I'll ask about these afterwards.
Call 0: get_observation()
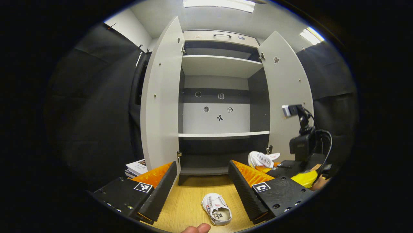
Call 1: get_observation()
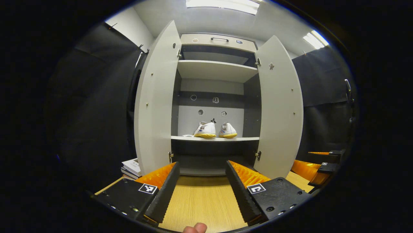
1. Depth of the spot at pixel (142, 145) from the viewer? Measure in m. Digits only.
0.22
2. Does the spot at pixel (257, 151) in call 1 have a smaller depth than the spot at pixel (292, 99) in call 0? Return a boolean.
false
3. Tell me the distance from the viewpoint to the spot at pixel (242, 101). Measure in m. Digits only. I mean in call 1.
0.74
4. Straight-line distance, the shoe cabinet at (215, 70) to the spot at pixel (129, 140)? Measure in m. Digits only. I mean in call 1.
1.03
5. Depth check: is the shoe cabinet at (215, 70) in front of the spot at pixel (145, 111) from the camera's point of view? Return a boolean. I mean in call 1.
false
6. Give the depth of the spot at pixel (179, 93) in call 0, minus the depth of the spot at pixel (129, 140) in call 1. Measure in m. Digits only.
-0.27
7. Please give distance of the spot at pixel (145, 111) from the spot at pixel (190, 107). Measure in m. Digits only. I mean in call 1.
0.49
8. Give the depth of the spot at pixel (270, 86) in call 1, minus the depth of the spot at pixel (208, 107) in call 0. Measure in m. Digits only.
-0.28
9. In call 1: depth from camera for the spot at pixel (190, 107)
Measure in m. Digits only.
0.73
